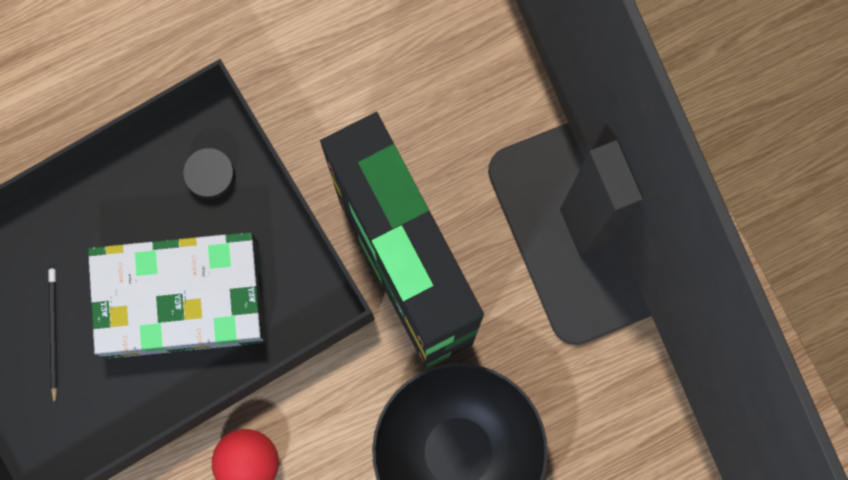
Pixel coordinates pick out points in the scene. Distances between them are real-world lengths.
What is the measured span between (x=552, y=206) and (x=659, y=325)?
19.6 cm

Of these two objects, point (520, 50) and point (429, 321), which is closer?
point (429, 321)

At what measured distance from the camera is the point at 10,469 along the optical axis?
1.421 metres

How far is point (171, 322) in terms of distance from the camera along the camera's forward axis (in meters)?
1.385

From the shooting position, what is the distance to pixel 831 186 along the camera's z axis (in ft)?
7.825

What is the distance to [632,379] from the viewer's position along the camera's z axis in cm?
143.8

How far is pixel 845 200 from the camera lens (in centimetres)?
238.1

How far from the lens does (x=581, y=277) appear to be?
1.445 meters

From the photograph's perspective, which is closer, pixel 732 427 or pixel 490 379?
pixel 732 427

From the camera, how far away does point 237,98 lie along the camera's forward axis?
1.483 m

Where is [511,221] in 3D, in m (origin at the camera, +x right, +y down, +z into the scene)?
(0.091, -0.019, 1.455)

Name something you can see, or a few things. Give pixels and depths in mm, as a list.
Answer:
- box [176,295]: 1389 mm
- cylinder [209,174]: 1444 mm

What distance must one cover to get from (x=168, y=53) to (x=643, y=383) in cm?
60.7

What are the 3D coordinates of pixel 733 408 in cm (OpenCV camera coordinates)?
(25.6, 14.0, 116.3)

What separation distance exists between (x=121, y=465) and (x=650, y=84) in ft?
2.204

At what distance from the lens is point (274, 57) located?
4.901 ft

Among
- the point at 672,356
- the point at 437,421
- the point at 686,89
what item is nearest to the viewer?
the point at 672,356

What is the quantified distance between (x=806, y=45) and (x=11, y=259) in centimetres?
150.0
